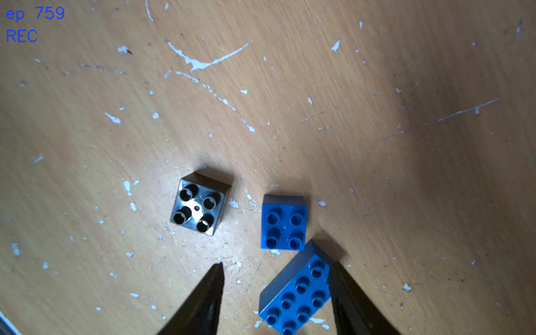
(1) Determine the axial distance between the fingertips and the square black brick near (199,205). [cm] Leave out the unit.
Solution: 4.0
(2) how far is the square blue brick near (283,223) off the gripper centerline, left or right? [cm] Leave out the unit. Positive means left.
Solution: -0.7
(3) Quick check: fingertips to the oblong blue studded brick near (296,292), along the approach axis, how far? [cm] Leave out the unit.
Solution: 2.0
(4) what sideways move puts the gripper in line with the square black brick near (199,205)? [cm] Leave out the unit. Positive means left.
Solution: 4.9
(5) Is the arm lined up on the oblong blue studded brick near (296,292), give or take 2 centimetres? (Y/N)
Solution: N
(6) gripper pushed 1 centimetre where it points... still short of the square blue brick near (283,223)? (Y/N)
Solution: Y
